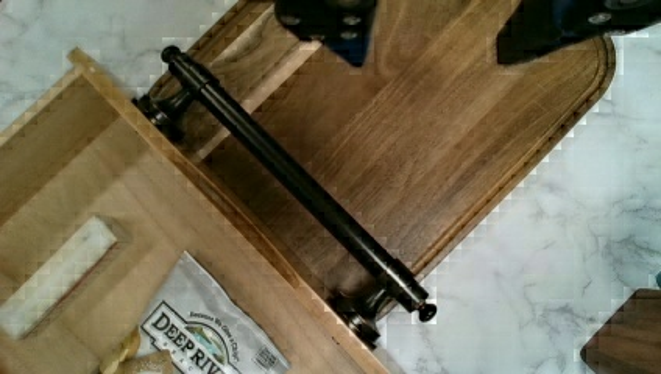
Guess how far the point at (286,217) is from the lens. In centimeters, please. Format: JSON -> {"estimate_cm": 44.1}
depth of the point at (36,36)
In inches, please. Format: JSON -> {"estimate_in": 20.1}
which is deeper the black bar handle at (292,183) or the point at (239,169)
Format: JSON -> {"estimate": "point at (239,169)"}
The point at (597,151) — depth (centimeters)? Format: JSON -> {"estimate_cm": 44.9}
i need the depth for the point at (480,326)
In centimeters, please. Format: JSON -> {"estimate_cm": 43.4}
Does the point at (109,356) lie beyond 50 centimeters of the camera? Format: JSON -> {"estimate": false}
